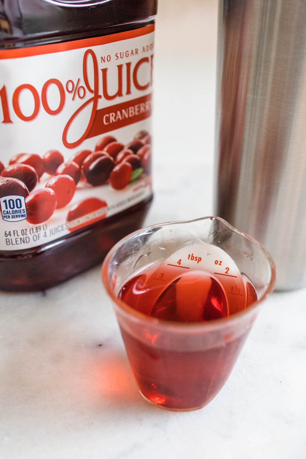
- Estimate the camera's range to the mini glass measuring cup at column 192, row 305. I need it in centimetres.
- About 25.6 cm
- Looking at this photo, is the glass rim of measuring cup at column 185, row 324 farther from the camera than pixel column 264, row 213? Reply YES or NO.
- NO
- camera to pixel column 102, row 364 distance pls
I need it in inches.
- About 10.5 in
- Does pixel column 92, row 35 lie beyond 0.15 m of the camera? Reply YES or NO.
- YES
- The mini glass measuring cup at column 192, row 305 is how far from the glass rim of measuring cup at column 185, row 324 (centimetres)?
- About 3.8 cm
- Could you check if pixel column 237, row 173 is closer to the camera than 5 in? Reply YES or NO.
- NO
